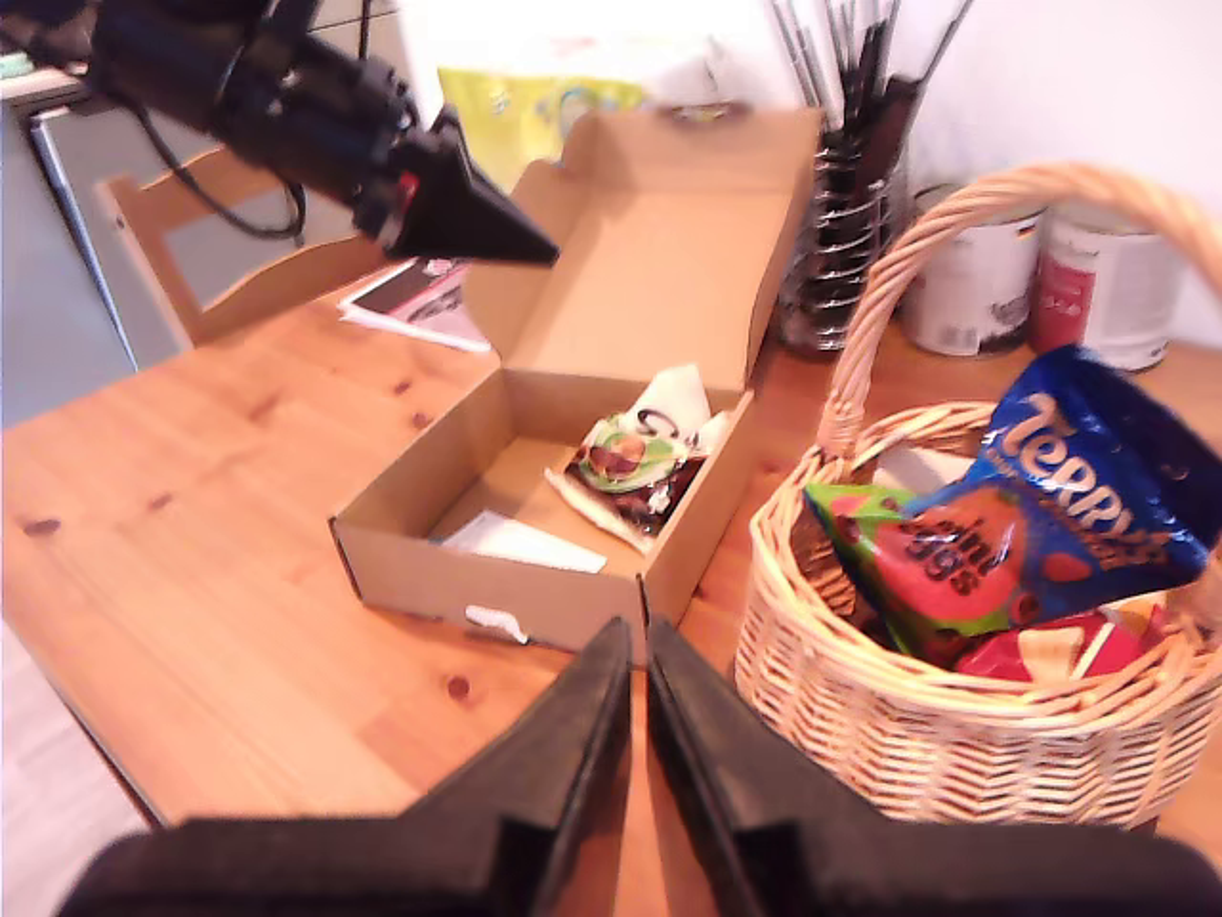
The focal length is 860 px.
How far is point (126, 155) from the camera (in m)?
1.699
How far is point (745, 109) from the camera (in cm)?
67.1
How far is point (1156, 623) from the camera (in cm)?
31.3
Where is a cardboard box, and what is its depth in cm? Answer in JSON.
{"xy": [673, 218], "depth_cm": 68.8}
